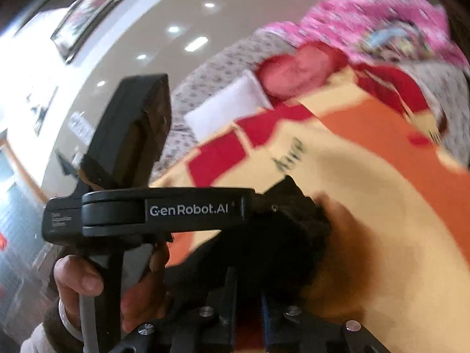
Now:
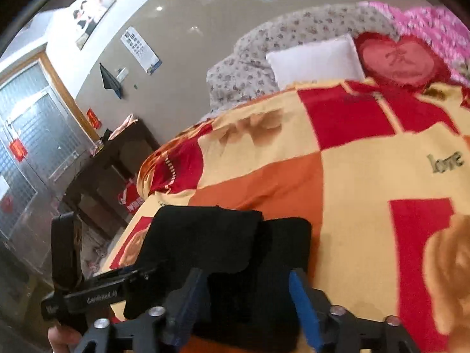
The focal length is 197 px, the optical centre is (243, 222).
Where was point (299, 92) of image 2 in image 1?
[200, 148]
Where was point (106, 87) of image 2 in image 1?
[65, 174]
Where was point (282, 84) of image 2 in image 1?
[202, 139]
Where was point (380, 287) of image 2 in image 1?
hidden
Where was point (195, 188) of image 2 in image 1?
hidden
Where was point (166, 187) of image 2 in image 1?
hidden
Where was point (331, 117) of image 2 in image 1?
[202, 167]
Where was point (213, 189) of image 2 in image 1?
hidden
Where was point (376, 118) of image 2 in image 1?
[233, 151]
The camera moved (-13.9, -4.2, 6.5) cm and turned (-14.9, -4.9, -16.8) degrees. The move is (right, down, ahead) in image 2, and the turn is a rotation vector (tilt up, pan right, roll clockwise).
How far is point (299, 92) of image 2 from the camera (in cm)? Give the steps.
Same point in image 1: (200, 148)
Lens distortion: too large to triangulate
Depth by eye ≈ 40.5 cm
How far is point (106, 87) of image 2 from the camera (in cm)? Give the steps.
Same point in image 1: (65, 174)
Lens distortion: too large to triangulate
Depth by eye ≈ 119.0 cm
